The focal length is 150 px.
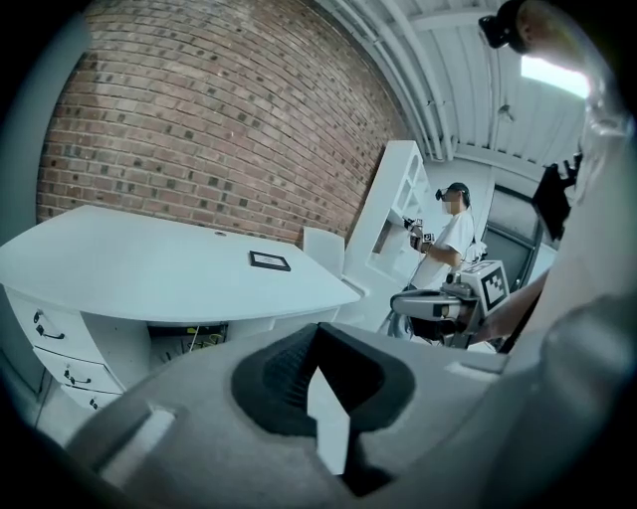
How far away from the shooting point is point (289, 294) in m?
0.427

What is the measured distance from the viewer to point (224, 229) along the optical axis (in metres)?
0.733

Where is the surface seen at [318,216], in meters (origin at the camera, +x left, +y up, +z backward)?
(0.000, 0.268, -1.102)

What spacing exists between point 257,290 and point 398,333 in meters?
0.981

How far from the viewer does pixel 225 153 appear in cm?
58.3

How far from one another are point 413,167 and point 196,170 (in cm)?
166.7

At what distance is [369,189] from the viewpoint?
1.358 metres

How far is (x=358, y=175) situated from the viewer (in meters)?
1.195

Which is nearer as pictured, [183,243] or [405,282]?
[183,243]

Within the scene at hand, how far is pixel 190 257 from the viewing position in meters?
0.371

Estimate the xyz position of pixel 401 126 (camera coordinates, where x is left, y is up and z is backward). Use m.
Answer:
(-0.956, 1.439, -1.292)

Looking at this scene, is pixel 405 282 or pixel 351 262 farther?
pixel 351 262

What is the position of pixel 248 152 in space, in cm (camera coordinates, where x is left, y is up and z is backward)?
(35.6, 50.9, -64.6)

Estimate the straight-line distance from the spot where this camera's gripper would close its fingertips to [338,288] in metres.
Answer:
0.505

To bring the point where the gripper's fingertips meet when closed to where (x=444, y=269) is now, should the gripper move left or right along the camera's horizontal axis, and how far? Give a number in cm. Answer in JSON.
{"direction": "right", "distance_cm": 75.7}

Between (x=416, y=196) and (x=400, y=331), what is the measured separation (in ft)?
4.475

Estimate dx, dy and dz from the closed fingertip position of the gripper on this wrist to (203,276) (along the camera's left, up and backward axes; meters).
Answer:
(0.302, -0.011, -0.220)

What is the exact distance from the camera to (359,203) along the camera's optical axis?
1351mm

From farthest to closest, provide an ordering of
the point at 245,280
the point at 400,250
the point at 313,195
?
the point at 400,250 > the point at 313,195 > the point at 245,280

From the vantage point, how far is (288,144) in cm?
74.8

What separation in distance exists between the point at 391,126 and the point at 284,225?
1.515 m

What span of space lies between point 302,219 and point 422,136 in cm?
226.4

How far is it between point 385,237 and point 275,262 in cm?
161.7

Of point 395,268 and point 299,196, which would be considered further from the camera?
point 395,268

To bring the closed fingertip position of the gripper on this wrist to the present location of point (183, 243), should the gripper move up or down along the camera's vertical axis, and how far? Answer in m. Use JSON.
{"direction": "up", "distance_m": 0.085}

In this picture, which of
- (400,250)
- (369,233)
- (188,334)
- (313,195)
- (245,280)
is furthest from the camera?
(400,250)

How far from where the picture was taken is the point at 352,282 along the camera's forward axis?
49.70 inches
